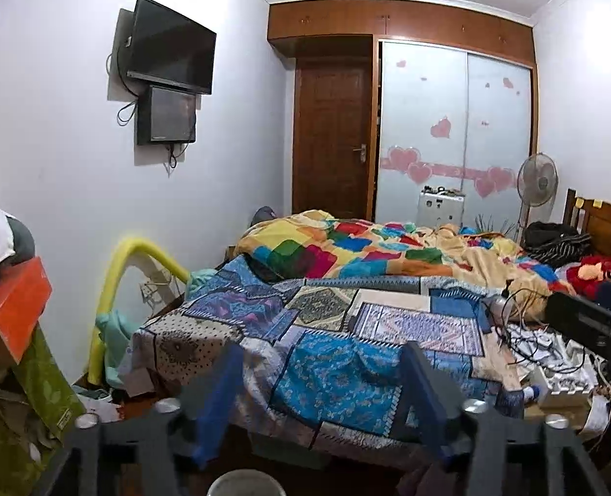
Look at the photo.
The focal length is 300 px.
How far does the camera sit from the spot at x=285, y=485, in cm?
67.0

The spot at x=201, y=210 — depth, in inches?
71.8

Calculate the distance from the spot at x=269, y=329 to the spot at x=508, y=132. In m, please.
2.650

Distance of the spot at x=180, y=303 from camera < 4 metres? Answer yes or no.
Yes.

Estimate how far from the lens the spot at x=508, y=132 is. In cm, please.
207.6

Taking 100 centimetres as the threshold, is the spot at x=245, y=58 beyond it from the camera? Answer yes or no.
Yes.

